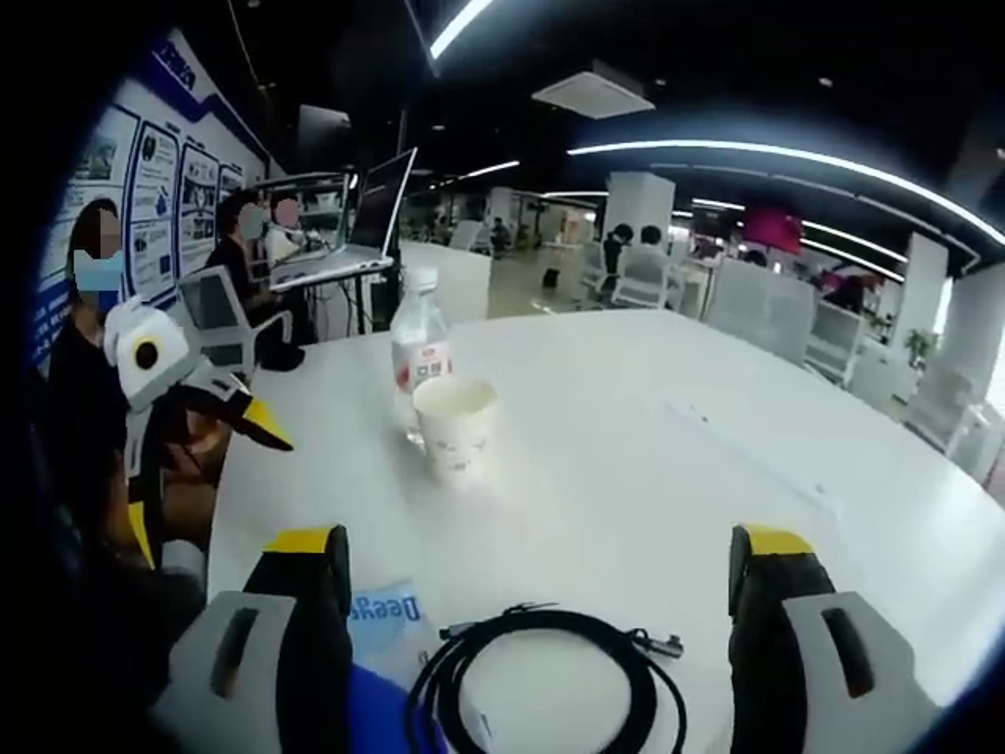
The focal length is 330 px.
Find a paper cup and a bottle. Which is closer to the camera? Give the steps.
Paper cup: pixel (456, 407), depth ≈ 25.8 cm
Bottle: pixel (420, 349), depth ≈ 28.6 cm
Comparison: 25.8 < 28.6
Closer: paper cup
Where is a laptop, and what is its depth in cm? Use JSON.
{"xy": [382, 192], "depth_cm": 61.9}
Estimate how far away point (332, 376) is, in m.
0.446
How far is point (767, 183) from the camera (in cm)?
342.6
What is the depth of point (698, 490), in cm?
30.4
